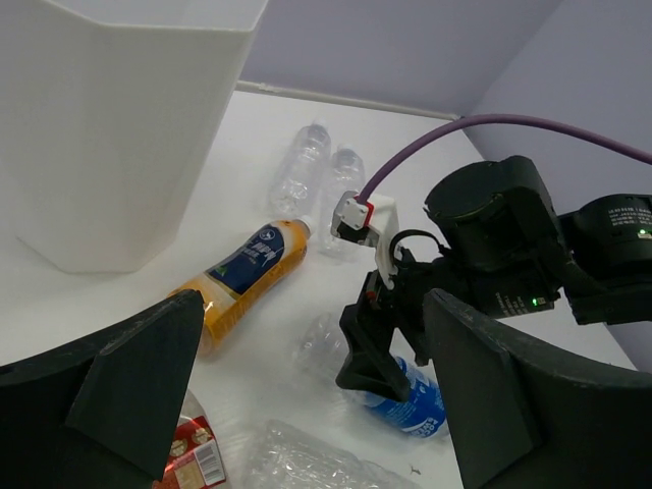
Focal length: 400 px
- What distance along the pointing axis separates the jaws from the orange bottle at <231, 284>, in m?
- 0.137 metres
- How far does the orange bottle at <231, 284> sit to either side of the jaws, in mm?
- left by 88 millimetres
